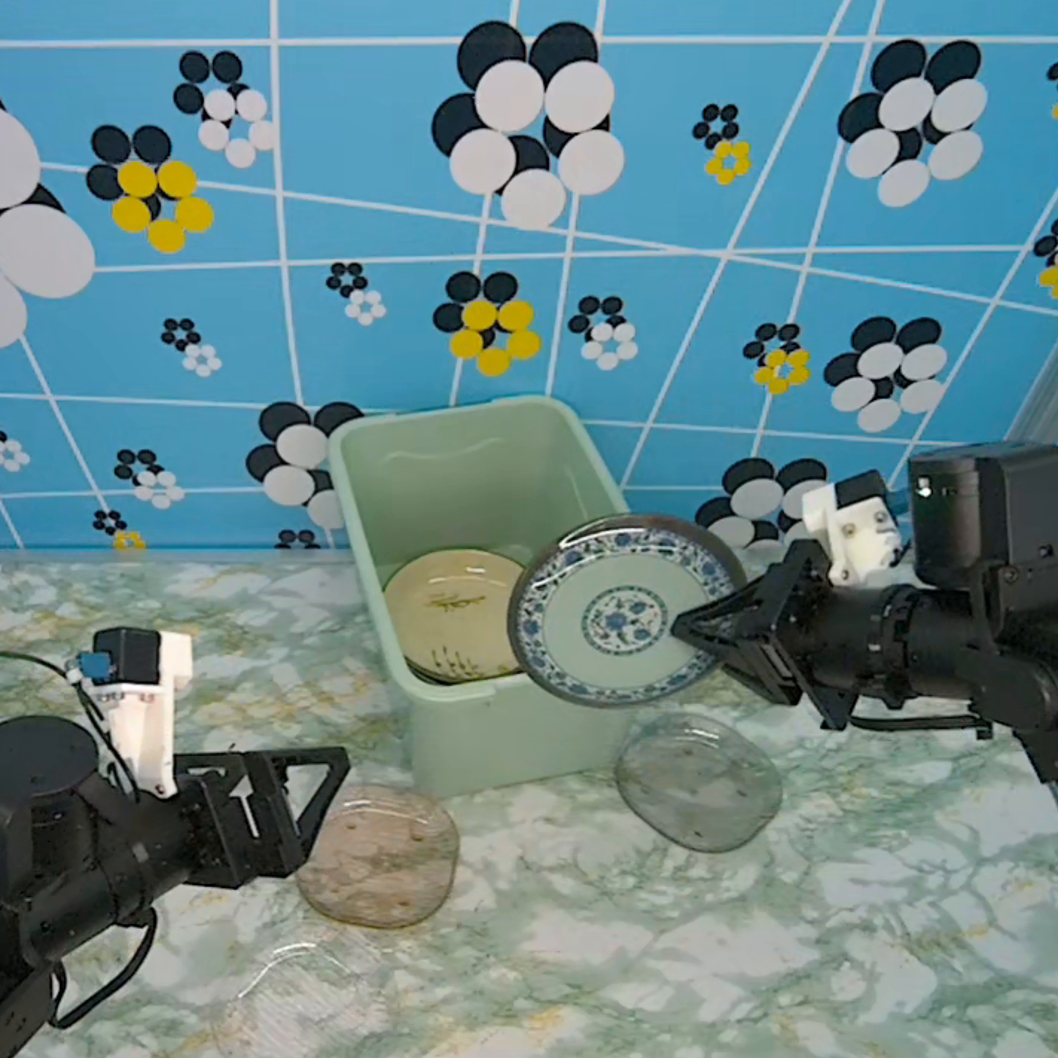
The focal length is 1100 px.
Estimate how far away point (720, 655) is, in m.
0.632
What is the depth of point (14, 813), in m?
0.466
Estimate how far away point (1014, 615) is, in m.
0.499
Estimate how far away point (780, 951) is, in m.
0.931
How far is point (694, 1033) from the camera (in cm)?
89.1
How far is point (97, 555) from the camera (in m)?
1.249
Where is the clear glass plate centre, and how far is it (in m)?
(310, 1021), 0.898 m
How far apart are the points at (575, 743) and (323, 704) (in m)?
0.253
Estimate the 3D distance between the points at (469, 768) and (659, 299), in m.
0.475
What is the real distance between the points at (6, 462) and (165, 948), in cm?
56.2
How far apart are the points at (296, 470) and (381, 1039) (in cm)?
60.0
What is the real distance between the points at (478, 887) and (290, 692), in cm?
28.2
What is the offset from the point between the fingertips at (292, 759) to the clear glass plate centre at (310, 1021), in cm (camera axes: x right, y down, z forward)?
-0.3, 23.6, 22.7
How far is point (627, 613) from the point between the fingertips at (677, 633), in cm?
3.6
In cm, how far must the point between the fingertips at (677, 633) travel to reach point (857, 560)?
11.3
